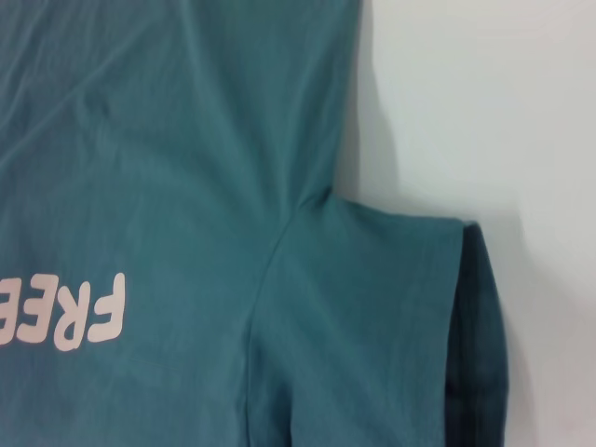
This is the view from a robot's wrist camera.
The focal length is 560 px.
If I'm looking through this camera, how far away is the spot at column 121, row 159 (cm)? Reply in plain English.
=> 45.2 centimeters from the camera.
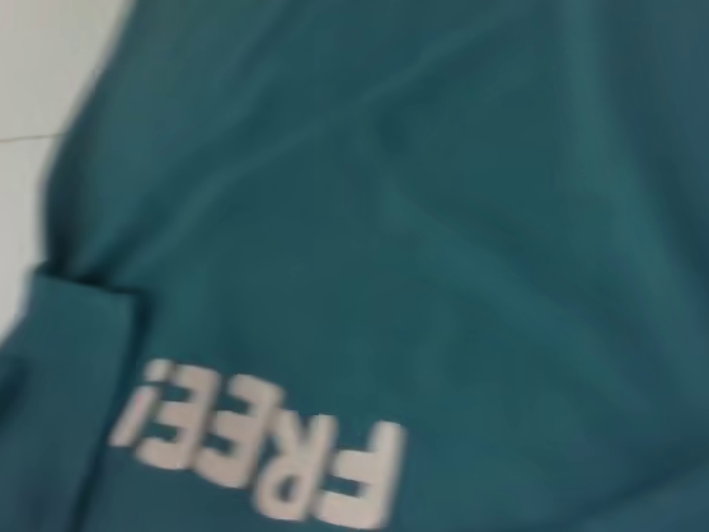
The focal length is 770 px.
If I'm looking through this camera, how far away is the spot at column 244, row 33 (cm)? Reply in plain English.
=> 52.2 centimeters from the camera.
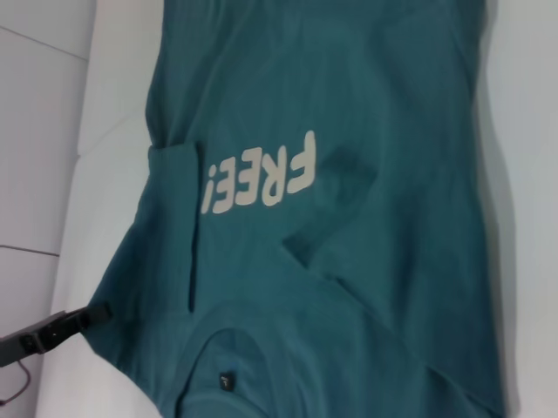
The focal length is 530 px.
If I'm looking through this camera, how far away is the spot at column 26, row 125 (cm)? Reply in plain English.
=> 101.3 centimeters from the camera.
